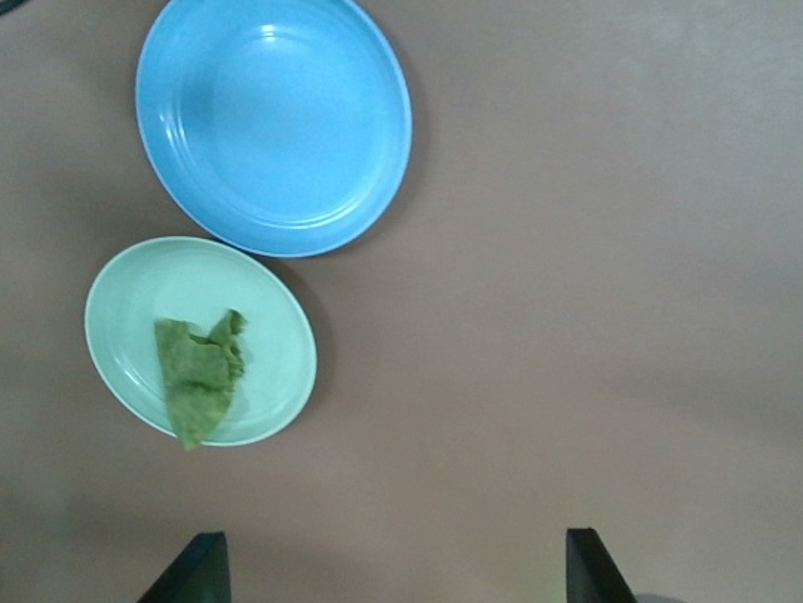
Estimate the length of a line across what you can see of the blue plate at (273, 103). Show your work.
Physical size ≈ 19.7 cm
Edges: (138, 113), (410, 113)
Apparent size = 410 - 138 = 272 px
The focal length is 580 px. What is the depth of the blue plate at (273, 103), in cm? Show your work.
Depth = focal length * physical size / apparent size = 580 * 19.7 / 272 = 42.0 cm
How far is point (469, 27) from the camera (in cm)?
40.3
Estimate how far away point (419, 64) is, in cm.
41.4
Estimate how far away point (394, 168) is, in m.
0.421
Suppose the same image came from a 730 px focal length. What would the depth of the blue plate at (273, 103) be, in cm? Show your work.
Depth = focal length * physical size / apparent size = 730 * 19.7 / 272 = 52.9 cm
